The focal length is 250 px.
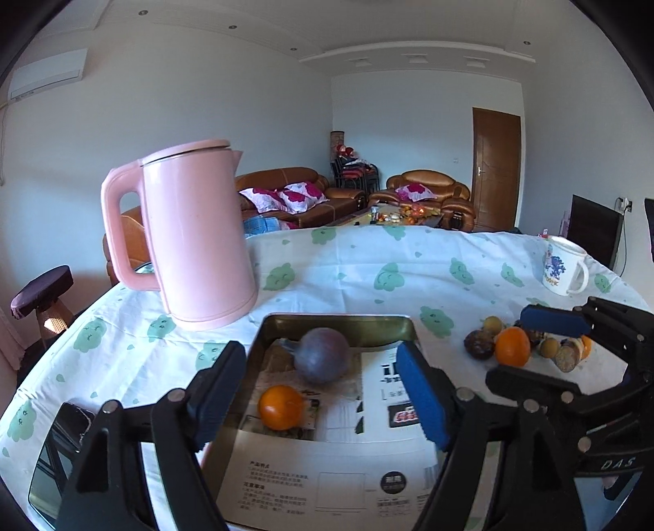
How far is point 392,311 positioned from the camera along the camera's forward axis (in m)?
0.318

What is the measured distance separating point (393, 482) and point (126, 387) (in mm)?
269

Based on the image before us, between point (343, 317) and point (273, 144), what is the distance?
11.325ft

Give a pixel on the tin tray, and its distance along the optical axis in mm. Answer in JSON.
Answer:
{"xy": [335, 321], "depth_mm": 243}

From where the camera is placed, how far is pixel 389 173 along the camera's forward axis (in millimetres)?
4002

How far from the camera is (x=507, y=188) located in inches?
121.58

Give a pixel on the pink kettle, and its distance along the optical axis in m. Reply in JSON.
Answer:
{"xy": [196, 237], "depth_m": 0.260}

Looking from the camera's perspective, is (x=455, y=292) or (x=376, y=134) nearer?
(x=455, y=292)

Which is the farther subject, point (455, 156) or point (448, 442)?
point (455, 156)

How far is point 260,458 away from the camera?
14.8 centimetres

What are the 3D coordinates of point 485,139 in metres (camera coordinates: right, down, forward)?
(2.704, -2.291, 2.944)

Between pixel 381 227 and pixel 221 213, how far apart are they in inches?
11.36

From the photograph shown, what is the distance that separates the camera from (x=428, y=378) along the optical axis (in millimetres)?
87

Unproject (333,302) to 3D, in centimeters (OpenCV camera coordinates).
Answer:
(1.8, 3.2, 33.7)

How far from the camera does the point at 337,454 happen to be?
152mm

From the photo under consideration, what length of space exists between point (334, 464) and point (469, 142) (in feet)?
14.777

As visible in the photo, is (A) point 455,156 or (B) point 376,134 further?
(B) point 376,134

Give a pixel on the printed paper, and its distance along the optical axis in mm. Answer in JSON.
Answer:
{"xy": [327, 470], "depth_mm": 140}

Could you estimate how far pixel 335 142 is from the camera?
4.181m

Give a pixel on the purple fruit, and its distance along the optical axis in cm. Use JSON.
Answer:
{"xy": [323, 354], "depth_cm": 18.8}

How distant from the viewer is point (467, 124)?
2.976 metres
